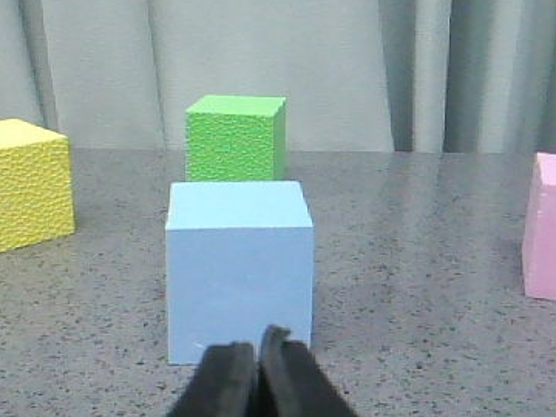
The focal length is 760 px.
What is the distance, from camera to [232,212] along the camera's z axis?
12.22 inches

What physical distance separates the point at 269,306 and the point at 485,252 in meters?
0.18

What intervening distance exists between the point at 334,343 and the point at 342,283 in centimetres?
6.5

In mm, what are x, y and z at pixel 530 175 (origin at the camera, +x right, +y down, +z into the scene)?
(192, -25, 586)

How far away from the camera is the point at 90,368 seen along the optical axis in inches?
12.12

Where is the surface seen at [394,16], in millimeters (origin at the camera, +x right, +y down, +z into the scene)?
(96, -159, 633)

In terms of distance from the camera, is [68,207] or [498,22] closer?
[68,207]

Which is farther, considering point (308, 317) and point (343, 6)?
point (343, 6)

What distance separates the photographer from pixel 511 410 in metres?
0.29

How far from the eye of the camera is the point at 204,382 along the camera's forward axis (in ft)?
0.34

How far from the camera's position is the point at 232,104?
1.725 ft

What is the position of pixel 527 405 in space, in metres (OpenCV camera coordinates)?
(0.094, 0.075, 0.291)

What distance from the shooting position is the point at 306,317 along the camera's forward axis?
1.017ft

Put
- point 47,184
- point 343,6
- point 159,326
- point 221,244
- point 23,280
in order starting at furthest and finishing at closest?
point 343,6, point 47,184, point 23,280, point 159,326, point 221,244

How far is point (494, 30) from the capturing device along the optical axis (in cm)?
64.1

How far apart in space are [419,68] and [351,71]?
0.191 feet

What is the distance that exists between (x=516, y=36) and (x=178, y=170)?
29.9cm

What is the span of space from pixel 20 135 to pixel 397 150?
34.8cm

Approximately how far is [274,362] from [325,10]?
53.8 cm

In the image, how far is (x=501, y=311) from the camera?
366mm

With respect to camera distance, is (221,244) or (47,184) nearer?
(221,244)

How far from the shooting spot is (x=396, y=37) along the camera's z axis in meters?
0.64

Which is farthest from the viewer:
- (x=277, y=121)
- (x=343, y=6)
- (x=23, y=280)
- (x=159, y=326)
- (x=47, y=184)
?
(x=343, y=6)
